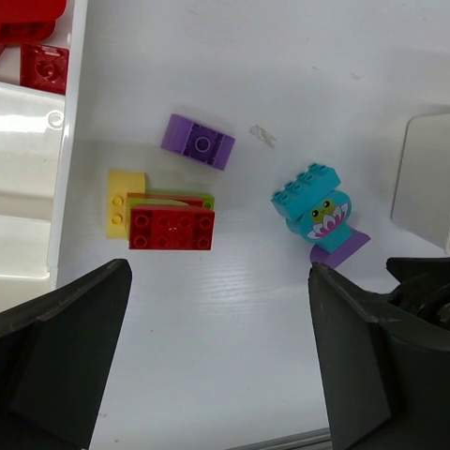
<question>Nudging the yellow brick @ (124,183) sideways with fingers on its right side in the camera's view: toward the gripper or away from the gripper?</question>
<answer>away from the gripper</answer>
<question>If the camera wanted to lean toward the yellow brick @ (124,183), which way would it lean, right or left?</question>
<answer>left</answer>
